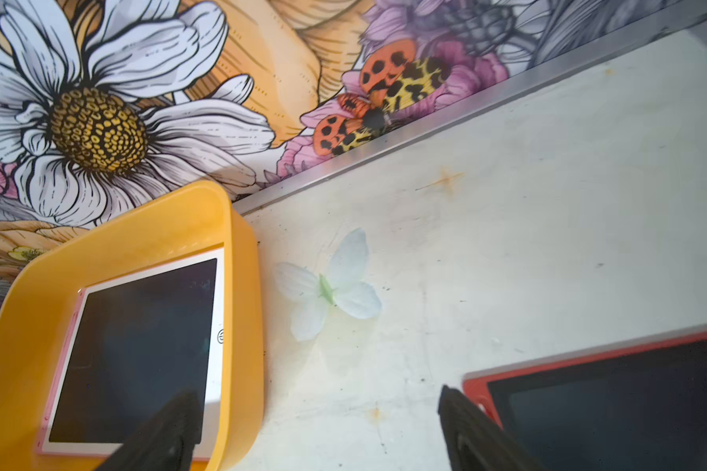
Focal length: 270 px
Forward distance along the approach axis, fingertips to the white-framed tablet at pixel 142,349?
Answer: The forward offset of the white-framed tablet at pixel 142,349 from the gripper's fingertips along the approach axis is 17.1 centimetres.
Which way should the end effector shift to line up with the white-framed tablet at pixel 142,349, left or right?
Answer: In the photo, the white-framed tablet at pixel 142,349 is found to the left of the gripper.
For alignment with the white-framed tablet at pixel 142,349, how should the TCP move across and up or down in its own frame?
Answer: The in-plane displacement from the gripper axis to the white-framed tablet at pixel 142,349 amounts to 21.4 centimetres to the left and 15.5 centimetres down.
